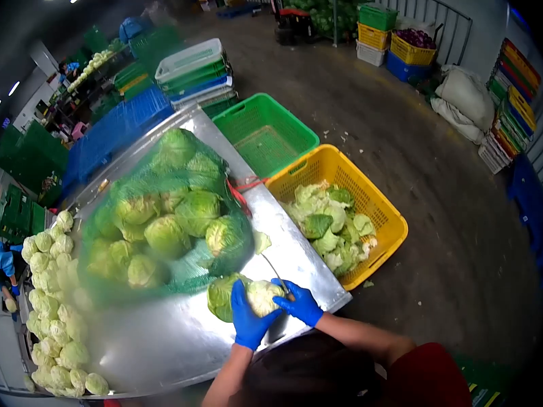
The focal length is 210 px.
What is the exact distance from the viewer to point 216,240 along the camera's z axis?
0.545 m

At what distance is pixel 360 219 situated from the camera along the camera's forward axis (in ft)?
3.325

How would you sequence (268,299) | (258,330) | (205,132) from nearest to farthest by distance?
1. (258,330)
2. (268,299)
3. (205,132)

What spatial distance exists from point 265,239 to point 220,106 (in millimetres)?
1587

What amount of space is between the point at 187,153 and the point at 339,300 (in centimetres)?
64.1

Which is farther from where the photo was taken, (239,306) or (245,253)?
(245,253)

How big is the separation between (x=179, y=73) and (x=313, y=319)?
5.805ft

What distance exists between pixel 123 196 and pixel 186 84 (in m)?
1.361

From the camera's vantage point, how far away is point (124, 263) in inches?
20.64

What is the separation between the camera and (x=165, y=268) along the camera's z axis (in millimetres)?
597

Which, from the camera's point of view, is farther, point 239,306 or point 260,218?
point 260,218

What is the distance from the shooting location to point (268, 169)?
1.292 metres

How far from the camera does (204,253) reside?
0.663 meters

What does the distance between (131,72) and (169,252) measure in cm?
319.9

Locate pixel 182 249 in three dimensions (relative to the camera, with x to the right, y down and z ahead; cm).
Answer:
(-28.8, 15.1, 62.7)

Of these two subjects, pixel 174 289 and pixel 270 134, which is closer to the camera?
pixel 174 289

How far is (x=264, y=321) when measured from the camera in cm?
41.8

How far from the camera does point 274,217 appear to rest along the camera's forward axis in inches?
26.43

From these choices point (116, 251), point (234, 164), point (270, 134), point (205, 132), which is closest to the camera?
point (116, 251)

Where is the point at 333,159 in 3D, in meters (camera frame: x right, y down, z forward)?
(0.316, -0.224, 1.019)

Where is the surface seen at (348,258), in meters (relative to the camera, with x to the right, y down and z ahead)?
(0.345, 0.241, 0.861)

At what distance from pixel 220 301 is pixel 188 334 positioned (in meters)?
0.171

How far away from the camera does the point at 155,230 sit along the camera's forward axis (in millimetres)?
571
